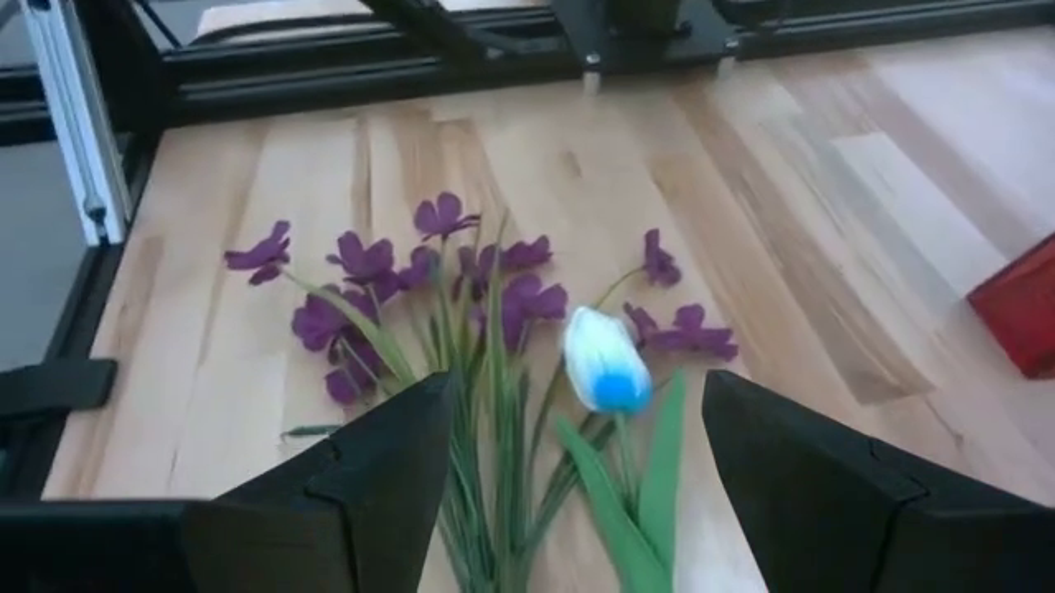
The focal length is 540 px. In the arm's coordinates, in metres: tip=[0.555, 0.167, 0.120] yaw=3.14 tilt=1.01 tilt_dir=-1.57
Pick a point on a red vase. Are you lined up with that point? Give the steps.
Red vase: pixel (1012, 298)
Spot straight below the gripper: (554, 541)
Offset right in the picture ≈ 0.226 m
Offset up in the picture ≈ 0.106 m
Picture right, in the arm's axes = (cos(yaw), sin(yaw)) = (cos(3.14), sin(3.14)) = (-1.000, 0.002)
Picture up, in the arm's axes = (-sin(yaw), cos(yaw)) = (-0.002, -1.000)
Move = offset right * picture right + offset up * picture up = 0.226 * (-1.000, 0.002) + 0.106 * (-0.002, -1.000) = (-0.226, -0.106) m
New position = tip + move = (0.555, 0.167) + (-0.226, -0.106) = (0.329, 0.061) m
Length of the move = sqrt((-0.226)^2 + (-0.106)^2) = 0.250 m
Lined up (within 0.02 m)? 0.250 >= 0.02, so no
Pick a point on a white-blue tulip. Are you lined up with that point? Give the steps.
White-blue tulip: pixel (605, 368)
Spot straight below the gripper: (554, 541)
Offset right in the picture ≈ 0.022 m
Offset up in the picture ≈ 0.063 m
Picture right, in the arm's axes = (cos(yaw), sin(yaw)) = (cos(3.14), sin(3.14)) = (-1.000, 0.002)
Picture up, in the arm's axes = (-sin(yaw), cos(yaw)) = (-0.002, -1.000)
Move = offset right * picture right + offset up * picture up = 0.022 * (-1.000, 0.002) + 0.063 * (-0.002, -1.000) = (-0.022, -0.063) m
New position = tip + move = (0.555, 0.167) + (-0.022, -0.063) = (0.533, 0.104) m
Length of the move = sqrt((-0.022)^2 + (-0.063)^2) = 0.067 m
Lined up (within 0.02 m)? 0.067 >= 0.02, so no
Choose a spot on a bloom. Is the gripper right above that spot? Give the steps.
Bloom: pixel (440, 221)
Spot straight below the gripper: (554, 541)
Offset right in the picture ≈ -0.063 m
Offset up in the picture ≈ 0.175 m
Picture right, in the arm's axes = (cos(yaw), sin(yaw)) = (cos(3.14), sin(3.14)) = (-1.000, 0.002)
Picture up, in the arm's axes = (-sin(yaw), cos(yaw)) = (-0.002, -1.000)
Move = offset right * picture right + offset up * picture up = -0.063 * (-1.000, 0.002) + 0.175 * (-0.002, -1.000) = (0.063, -0.175) m
New position = tip + move = (0.555, 0.167) + (0.063, -0.175) = (0.618, -0.008) m
Length of the move = sqrt(0.063^2 + (-0.175)^2) = 0.186 m
Lined up (within 0.02 m)? 0.186 >= 0.02, so no
